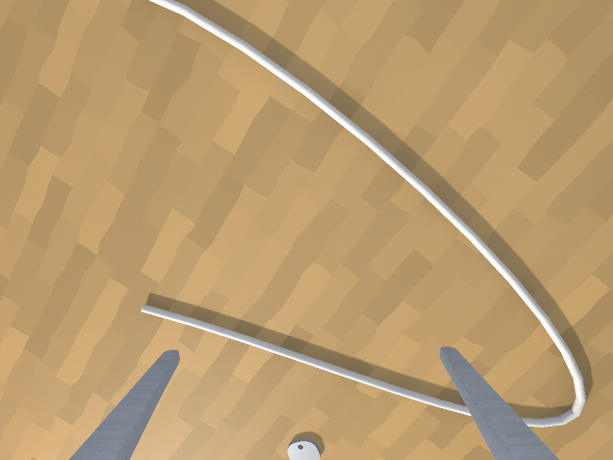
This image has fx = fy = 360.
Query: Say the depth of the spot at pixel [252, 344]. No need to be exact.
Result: 233 mm
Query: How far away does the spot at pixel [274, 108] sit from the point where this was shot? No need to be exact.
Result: 198 mm
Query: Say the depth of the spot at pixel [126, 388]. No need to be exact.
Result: 259 mm
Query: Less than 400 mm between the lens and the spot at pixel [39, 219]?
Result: yes
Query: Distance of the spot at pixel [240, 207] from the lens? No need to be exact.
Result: 215 mm
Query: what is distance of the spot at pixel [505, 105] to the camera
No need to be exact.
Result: 186 mm
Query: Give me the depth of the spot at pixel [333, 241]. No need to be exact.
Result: 214 mm
